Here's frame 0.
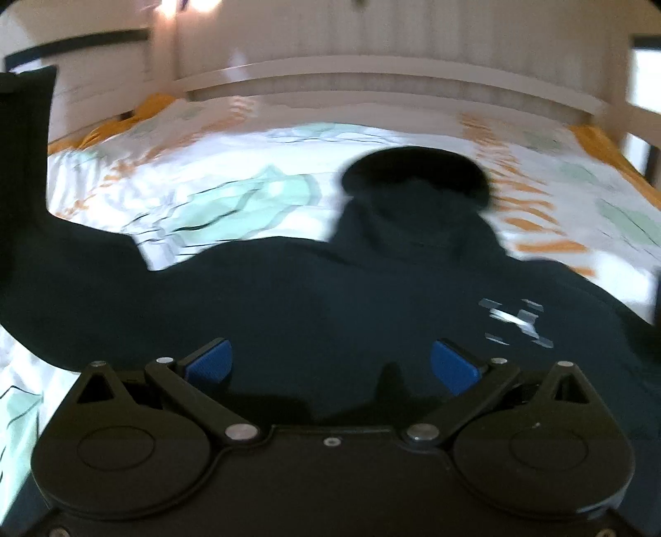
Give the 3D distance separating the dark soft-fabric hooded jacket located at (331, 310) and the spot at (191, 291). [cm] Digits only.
11.9

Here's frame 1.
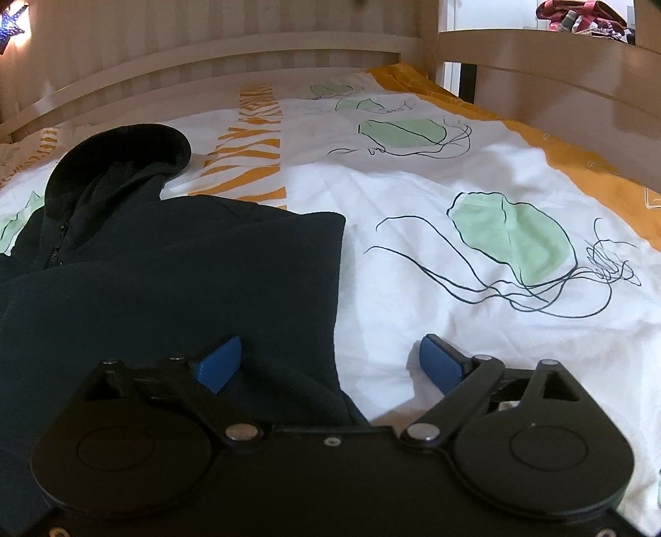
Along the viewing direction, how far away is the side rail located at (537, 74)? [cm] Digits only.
42.2

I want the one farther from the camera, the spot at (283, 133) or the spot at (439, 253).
spot at (283, 133)

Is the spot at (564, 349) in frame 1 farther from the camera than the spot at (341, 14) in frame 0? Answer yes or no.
No

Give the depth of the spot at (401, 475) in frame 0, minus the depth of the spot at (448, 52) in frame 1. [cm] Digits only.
-65.5

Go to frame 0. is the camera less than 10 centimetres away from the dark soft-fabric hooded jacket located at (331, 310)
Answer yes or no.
No

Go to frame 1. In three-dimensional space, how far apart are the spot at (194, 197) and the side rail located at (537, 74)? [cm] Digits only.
65.3

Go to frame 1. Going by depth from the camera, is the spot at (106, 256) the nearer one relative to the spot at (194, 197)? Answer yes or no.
Yes

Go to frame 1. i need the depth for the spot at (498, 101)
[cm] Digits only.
57.4

